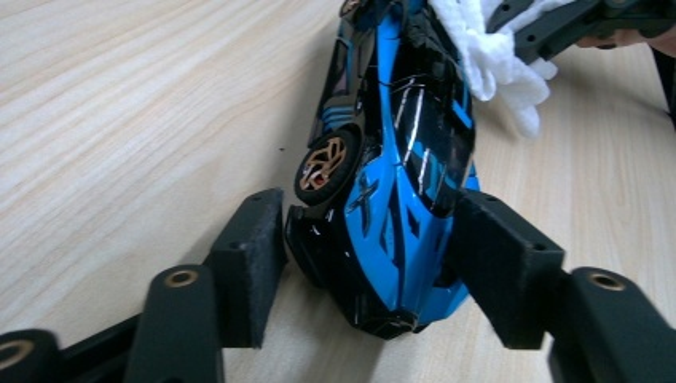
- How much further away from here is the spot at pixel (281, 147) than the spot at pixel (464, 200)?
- It's 47 millimetres farther away.
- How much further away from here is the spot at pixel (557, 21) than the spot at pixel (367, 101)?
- It's 52 millimetres farther away.
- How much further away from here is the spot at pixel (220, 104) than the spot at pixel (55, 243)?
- It's 41 millimetres farther away.
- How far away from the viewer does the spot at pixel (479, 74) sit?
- That's 141 millimetres.
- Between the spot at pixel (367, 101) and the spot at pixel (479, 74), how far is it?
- Somewhere around 78 millimetres.
